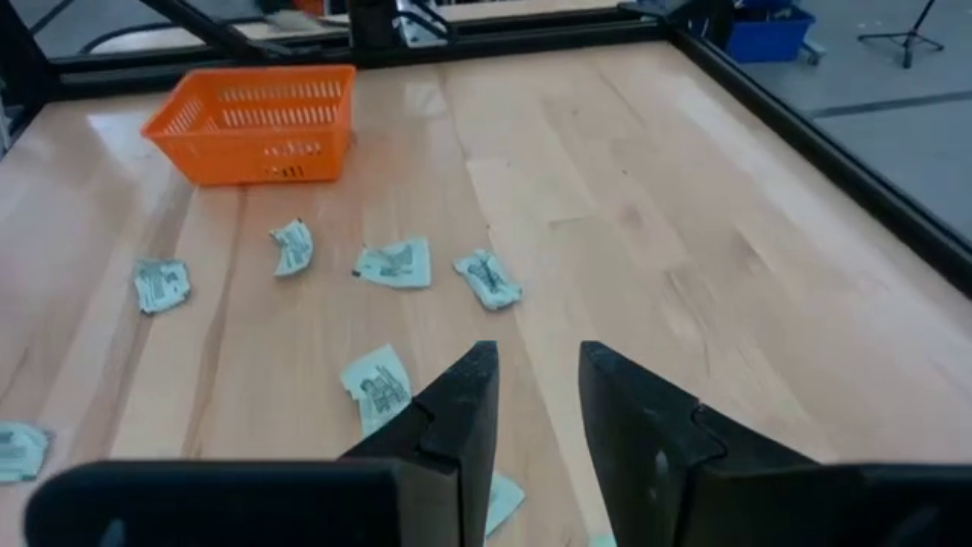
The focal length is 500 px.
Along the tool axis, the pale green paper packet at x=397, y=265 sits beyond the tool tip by 23.1 centimeters.
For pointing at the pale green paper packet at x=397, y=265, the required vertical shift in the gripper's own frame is down.
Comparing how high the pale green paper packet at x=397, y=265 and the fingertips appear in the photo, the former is higher.
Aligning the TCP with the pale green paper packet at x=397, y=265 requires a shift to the left.
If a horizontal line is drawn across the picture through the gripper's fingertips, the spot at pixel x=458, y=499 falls below it.
